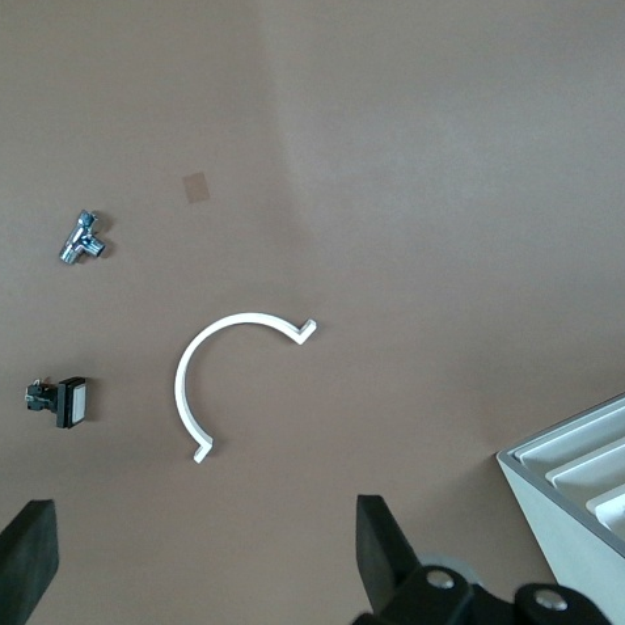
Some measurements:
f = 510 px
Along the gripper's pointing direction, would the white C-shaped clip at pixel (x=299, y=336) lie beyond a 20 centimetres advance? Yep
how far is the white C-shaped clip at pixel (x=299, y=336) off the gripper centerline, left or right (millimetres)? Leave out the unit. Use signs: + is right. +71
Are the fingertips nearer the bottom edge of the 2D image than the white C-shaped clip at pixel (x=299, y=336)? Yep
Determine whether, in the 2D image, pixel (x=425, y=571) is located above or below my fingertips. Below
